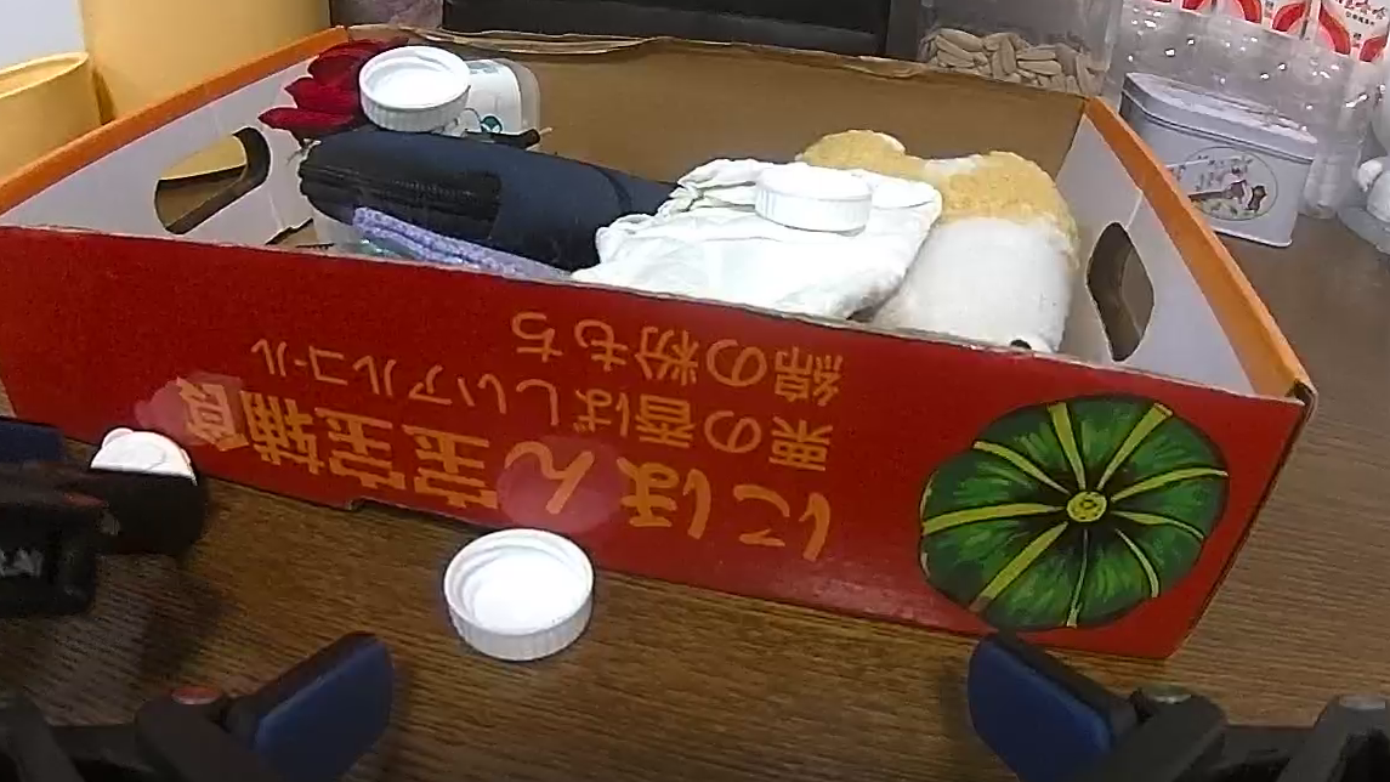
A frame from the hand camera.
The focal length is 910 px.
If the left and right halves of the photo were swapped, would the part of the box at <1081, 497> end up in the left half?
yes
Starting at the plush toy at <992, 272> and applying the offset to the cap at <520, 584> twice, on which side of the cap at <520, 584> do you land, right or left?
left
